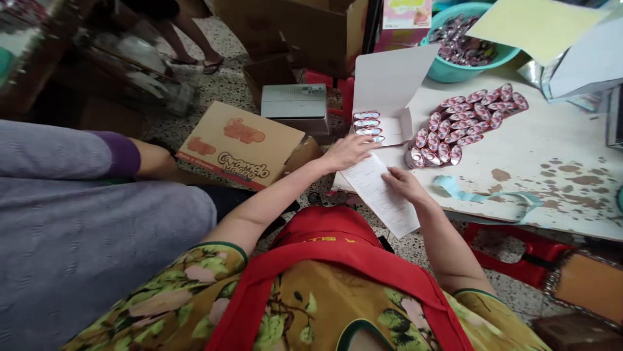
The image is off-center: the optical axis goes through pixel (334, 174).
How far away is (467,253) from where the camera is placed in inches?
11.30

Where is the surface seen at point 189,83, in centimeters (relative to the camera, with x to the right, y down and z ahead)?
(-124.7, -104.2, 131.0)

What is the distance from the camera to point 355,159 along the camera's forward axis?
313mm

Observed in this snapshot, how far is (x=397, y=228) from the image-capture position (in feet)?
1.293

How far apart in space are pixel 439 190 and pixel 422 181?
0.071m

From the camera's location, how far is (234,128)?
0.542 meters

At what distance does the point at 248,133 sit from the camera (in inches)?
21.20

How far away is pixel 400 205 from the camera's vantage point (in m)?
0.395

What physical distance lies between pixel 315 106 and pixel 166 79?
134.3cm

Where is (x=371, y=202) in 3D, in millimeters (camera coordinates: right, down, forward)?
(96, 92, 389)

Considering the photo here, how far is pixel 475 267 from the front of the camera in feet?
0.898

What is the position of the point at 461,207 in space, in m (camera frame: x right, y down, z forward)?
(0.457, 0.154, 0.547)

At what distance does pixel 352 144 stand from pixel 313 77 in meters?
0.870

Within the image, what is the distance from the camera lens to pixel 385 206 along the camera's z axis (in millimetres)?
391

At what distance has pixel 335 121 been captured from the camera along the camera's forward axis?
121.5 centimetres

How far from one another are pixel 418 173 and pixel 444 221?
30.1cm
